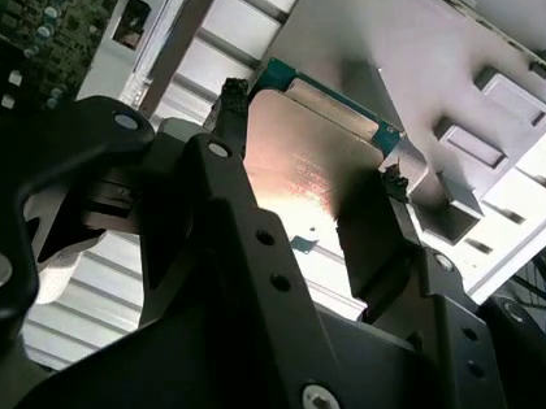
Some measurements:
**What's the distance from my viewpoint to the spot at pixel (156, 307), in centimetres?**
9.9

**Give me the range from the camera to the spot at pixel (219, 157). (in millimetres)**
105

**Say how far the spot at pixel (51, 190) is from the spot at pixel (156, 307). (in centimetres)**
3.0

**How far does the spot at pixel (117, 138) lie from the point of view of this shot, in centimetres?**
9.9

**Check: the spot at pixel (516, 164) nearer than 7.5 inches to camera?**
no

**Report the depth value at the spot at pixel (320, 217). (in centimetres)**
15.8

